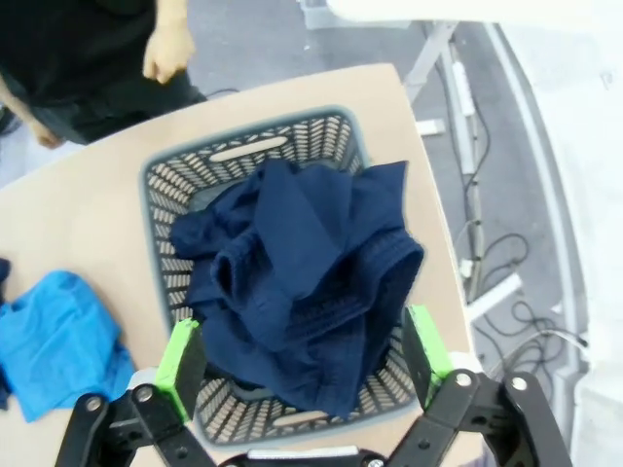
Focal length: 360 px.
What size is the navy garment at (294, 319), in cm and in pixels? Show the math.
True size ~ 20.0 cm
Edge pixels: (293, 404), (298, 168)
Apparent size = sqrt((298 - 293)**2 + (404 - 168)**2) = 236 px
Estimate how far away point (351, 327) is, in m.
0.279
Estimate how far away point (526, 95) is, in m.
1.346
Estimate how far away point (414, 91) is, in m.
0.976
